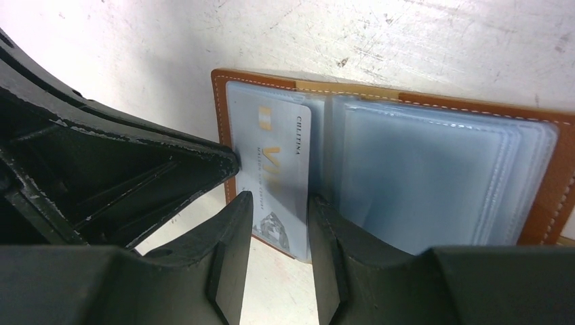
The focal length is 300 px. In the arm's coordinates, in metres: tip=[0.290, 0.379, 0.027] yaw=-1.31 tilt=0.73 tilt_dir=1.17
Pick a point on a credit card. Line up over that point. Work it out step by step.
Credit card: at (281, 163)
Where the gripper would land: (285, 193)
Offset right in the picture ≈ -0.003 m
Offset up in the picture ≈ 0.016 m
Picture right, in the arm's axes = (cos(yaw), sin(yaw)) = (cos(-1.31), sin(-1.31)) = (0.258, -0.966)
Picture up, in the arm's axes = (-sin(yaw), cos(yaw)) = (0.966, 0.258)
Move = offset right · picture right + offset up · picture up = -0.003 · (0.258, -0.966) + 0.016 · (0.966, 0.258) = (0.015, 0.007) m
Goal = tip + move = (0.290, 0.379) + (0.015, 0.007) = (0.305, 0.386) m
Distance to move = √(0.015² + 0.007²) = 0.017 m
Lined up to begin with (within 0.02 m)? 0.017 < 0.02, so yes
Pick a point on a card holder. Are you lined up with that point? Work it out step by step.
Card holder: at (221, 109)
Where the gripper would land: (285, 193)
Offset right in the picture ≈ -0.048 m
Offset up in the picture ≈ 0.036 m
Picture right, in the arm's axes = (cos(yaw), sin(yaw)) = (cos(-1.31), sin(-1.31)) = (0.258, -0.966)
Picture up, in the arm's axes = (-sin(yaw), cos(yaw)) = (0.966, 0.258)
Move = offset right · picture right + offset up · picture up = -0.048 · (0.258, -0.966) + 0.036 · (0.966, 0.258) = (0.022, 0.056) m
Goal = tip + move = (0.290, 0.379) + (0.022, 0.056) = (0.312, 0.435) m
Distance to move = √(0.022² + 0.056²) = 0.060 m
Lined up (within 0.02 m)? 0.060 ≥ 0.02, so no
